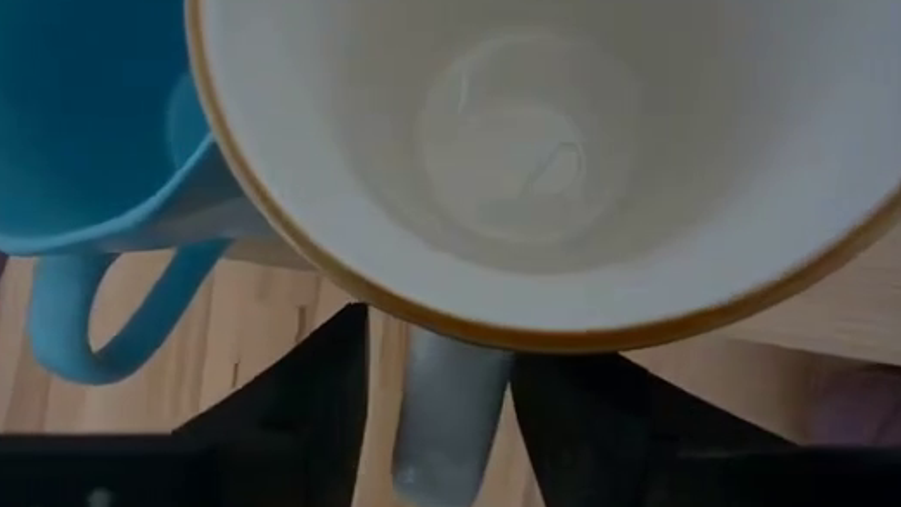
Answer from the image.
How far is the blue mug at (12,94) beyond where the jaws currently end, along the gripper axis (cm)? 3.6 cm
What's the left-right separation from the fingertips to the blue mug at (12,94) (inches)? 3.9 in left
